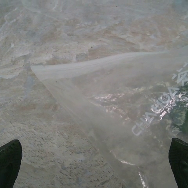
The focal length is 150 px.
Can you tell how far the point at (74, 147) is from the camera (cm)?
approx. 14 cm
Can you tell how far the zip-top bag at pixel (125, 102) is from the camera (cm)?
approx. 18 cm
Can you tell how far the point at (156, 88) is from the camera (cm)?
approx. 19 cm
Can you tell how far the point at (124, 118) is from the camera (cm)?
approx. 16 cm
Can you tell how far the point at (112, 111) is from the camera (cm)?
approx. 17 cm
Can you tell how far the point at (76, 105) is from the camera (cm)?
approx. 17 cm
